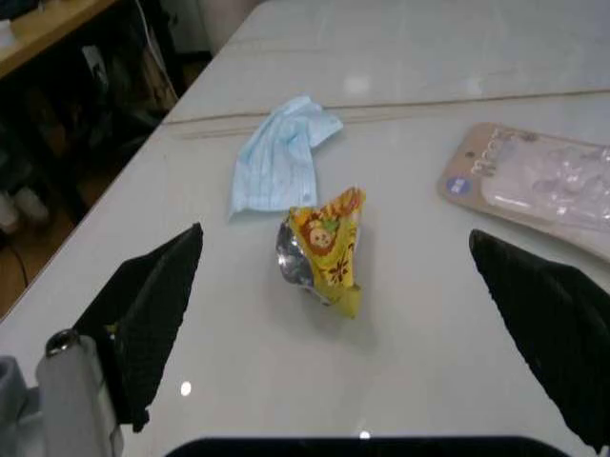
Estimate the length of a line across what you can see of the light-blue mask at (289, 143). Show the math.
Real size ≈ 13.7 cm
Opposite edges: (267, 210), (305, 96)
Size in the image = √((305 − 267)² + (210 − 96)²) = 120 px
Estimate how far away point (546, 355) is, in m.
0.082
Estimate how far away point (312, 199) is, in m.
0.296
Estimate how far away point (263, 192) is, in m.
0.304
